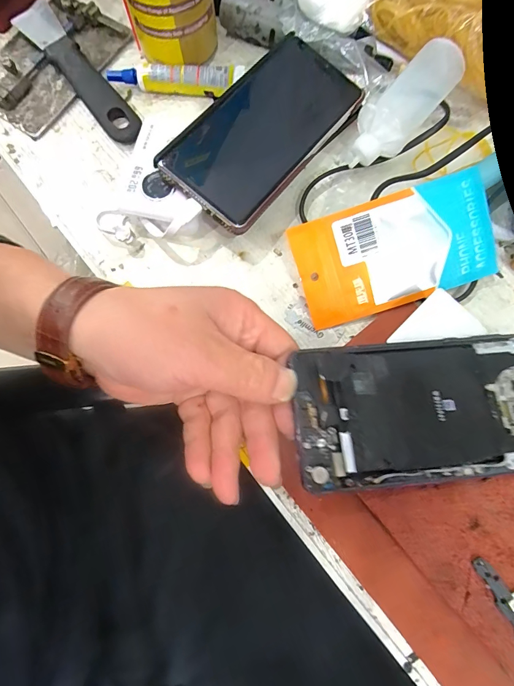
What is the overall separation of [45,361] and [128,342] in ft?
0.151

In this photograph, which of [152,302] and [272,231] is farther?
[272,231]

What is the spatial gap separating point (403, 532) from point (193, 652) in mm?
221

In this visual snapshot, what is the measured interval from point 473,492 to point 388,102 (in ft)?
0.838

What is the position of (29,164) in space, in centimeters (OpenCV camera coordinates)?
(-18.6, -14.7, 29.6)

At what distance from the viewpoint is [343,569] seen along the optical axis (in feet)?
0.712

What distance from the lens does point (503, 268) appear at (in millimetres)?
257

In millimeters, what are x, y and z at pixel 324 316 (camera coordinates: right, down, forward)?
(47, -18, 250)

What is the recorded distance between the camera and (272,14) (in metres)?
0.285

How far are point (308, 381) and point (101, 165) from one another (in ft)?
0.808

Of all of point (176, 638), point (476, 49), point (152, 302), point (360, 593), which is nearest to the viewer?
point (152, 302)

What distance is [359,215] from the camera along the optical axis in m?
0.232

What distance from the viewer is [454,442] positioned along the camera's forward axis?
18.6cm

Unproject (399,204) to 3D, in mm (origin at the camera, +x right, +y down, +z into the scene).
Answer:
(91, -88, 229)

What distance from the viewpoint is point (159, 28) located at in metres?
0.272

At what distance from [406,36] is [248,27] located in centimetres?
12.5

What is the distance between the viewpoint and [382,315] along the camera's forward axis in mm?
248

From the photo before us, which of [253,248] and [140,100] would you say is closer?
[253,248]

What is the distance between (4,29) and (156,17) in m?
0.171

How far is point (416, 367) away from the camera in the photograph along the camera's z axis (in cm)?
19.7

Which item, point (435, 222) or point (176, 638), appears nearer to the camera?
point (435, 222)

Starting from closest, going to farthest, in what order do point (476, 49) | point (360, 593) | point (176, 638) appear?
point (360, 593), point (476, 49), point (176, 638)

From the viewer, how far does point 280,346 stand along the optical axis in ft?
0.660
